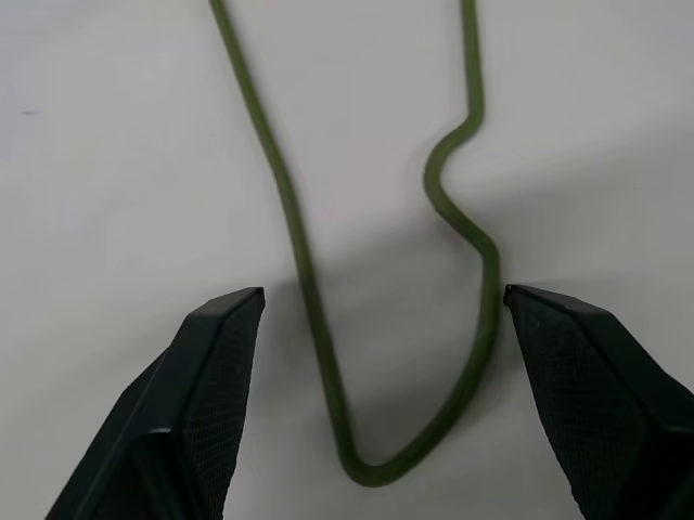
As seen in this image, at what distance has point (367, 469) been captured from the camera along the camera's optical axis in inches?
3.63

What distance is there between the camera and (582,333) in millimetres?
70

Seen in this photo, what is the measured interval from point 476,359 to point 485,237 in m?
0.029

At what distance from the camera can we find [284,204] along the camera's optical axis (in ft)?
0.362

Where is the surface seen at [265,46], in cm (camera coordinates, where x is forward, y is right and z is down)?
(12.1, -2.2, -6.1)

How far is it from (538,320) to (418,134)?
0.055 meters

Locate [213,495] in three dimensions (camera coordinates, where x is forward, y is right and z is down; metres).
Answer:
(0.066, -0.020, 0.037)

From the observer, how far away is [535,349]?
0.284 ft

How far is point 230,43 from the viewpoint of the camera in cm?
12.3

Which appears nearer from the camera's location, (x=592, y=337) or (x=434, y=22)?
(x=592, y=337)

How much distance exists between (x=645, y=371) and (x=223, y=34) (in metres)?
0.129

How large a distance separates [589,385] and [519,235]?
0.042 m

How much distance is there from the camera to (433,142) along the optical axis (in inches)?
4.31

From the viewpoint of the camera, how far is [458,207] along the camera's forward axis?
0.105m

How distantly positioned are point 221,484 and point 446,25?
120mm

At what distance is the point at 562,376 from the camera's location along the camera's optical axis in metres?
0.077

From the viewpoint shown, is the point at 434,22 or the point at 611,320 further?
the point at 434,22

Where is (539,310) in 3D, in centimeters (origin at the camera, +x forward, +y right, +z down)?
(8.4, 3.9, 1.0)

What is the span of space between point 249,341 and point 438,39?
92 millimetres

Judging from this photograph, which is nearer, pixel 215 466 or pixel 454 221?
pixel 215 466

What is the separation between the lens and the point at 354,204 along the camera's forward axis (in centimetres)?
10.9
